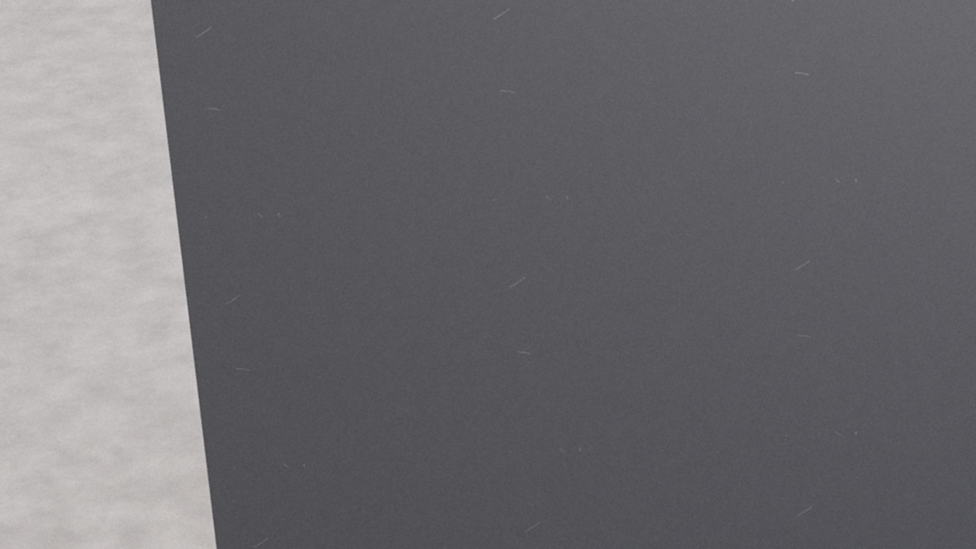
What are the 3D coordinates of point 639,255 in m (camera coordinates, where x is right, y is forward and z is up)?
(0.041, 0.740, 0.005)

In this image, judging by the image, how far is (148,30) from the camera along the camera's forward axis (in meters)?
4.25

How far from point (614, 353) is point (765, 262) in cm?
4.9

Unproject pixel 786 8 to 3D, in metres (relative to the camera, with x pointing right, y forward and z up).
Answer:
(0.078, 0.709, 0.070)

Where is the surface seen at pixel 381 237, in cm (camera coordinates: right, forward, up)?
(-2.9, 73.6, 1.0)

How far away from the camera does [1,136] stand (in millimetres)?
3893

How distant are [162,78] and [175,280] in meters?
2.73

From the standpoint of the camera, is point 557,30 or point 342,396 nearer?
point 557,30

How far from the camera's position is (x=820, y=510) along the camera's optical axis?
776 millimetres

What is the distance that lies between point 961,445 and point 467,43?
0.19 m

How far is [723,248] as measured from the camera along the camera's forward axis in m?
0.74

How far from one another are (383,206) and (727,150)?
0.09m

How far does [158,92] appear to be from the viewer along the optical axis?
13.166ft

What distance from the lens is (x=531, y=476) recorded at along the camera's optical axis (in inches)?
30.29

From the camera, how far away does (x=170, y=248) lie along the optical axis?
11.514 ft

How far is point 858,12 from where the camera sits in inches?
27.96

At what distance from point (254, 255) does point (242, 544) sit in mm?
92

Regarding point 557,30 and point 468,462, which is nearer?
point 557,30

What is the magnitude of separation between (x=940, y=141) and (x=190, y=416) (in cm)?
241.9

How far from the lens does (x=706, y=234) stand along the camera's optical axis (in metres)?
0.74
